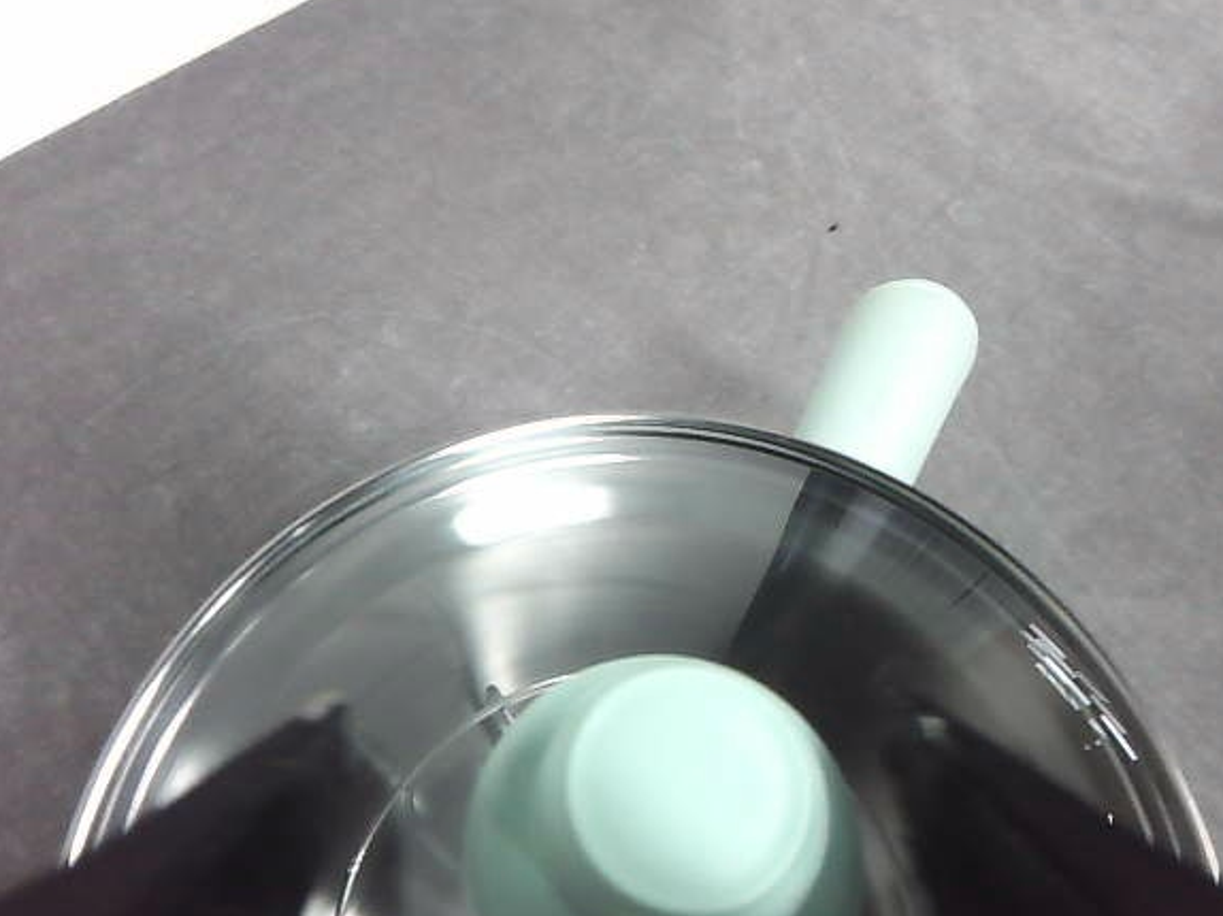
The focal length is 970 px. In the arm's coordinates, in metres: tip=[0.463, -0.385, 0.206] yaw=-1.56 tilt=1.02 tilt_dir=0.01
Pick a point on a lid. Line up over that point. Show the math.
Lid: pixel (563, 601)
Where the gripper would land: (626, 727)
Offset right in the image ≈ -0.012 m
Offset up in the image ≈ 0.040 m
Image right, in the arm's axes = (cos(yaw), sin(yaw)) = (cos(-1.56), sin(-1.56)) = (0.011, -1.000)
Image up, in the arm's axes = (-sin(yaw), cos(yaw)) = (1.000, 0.011)
Move = offset right × image right + offset up × image up = -0.012 × (0.011, -1.000) + 0.040 × (1.000, 0.011) = (0.040, 0.012) m
Goal = tip + move = (0.463, -0.385) + (0.040, 0.012) = (0.503, -0.373) m
Distance to move = √(0.040² + 0.012²) = 0.042 m
Lined up already (within 0.02 m)? 0.042 ≥ 0.02, so no
